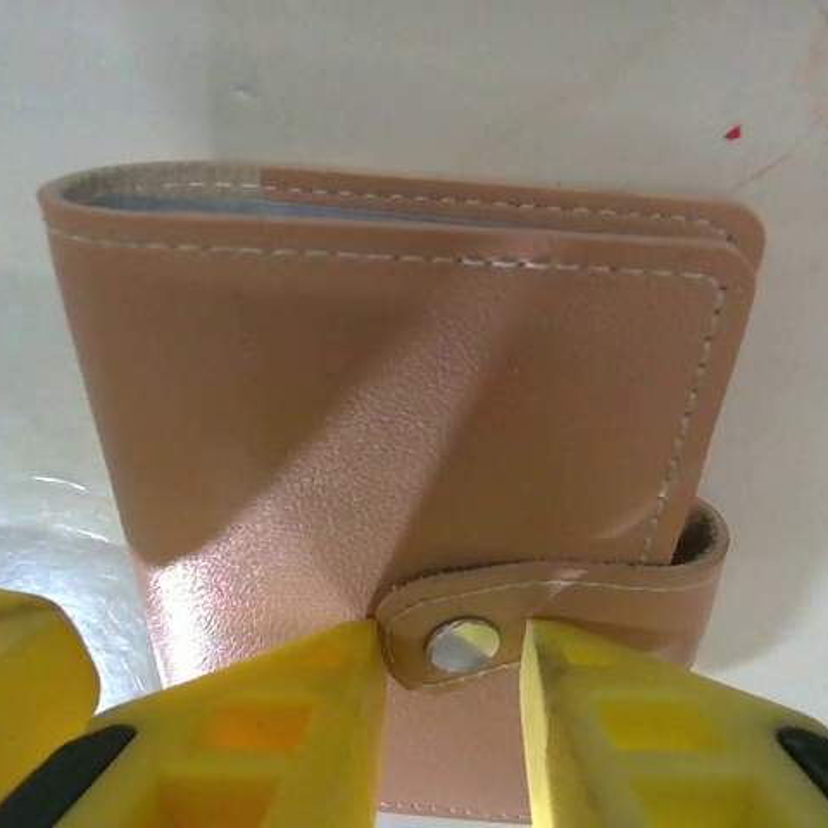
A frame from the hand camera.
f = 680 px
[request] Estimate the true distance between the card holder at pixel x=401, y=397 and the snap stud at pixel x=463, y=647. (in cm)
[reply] approx. 3.7 cm
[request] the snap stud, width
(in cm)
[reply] approx. 1.0 cm
